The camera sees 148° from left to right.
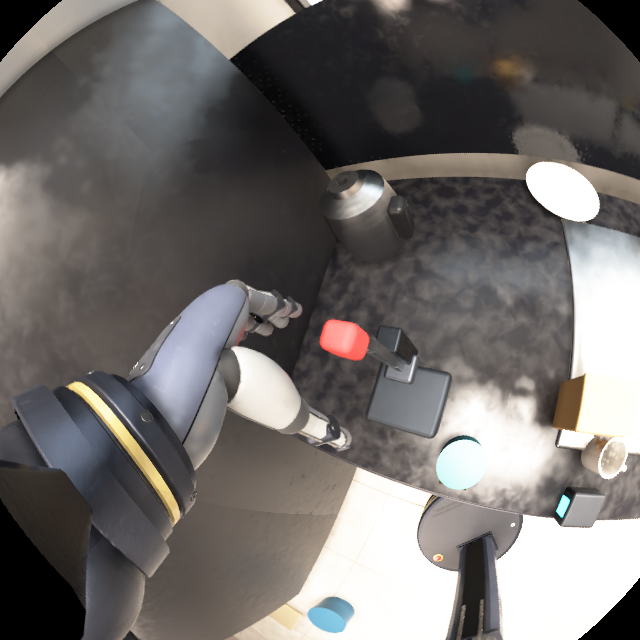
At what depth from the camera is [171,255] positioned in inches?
15.07

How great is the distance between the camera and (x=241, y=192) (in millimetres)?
478

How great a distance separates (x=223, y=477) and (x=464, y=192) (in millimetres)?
1071

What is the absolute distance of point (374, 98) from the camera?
1.715 feet

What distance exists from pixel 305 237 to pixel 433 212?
1.284ft

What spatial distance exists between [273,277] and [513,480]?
73.6cm

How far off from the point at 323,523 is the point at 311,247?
1.453 meters

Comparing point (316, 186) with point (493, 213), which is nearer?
point (493, 213)

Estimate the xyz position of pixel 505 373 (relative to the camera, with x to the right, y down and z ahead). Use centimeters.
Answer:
(40.0, 11.5, 42.2)

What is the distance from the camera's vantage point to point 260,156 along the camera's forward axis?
0.493 meters

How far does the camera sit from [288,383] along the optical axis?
0.362 ft

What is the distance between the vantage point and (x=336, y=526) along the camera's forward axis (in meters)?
1.235

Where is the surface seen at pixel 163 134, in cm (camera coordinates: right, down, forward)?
(-28.9, -34.2, 30.1)

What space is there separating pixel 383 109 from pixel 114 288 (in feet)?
2.756

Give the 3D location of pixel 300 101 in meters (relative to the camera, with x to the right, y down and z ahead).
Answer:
(-0.065, -0.726, 0.596)

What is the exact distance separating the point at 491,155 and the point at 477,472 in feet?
3.583

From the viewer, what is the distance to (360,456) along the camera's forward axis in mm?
530

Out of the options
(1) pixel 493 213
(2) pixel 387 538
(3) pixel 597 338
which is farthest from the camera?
(2) pixel 387 538

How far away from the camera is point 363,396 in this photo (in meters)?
0.582

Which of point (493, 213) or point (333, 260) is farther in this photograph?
point (333, 260)

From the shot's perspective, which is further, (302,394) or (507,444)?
(302,394)

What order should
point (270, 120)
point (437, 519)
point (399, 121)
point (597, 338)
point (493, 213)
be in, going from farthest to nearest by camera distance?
1. point (437, 519)
2. point (399, 121)
3. point (493, 213)
4. point (270, 120)
5. point (597, 338)

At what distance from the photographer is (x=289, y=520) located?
0.812 m
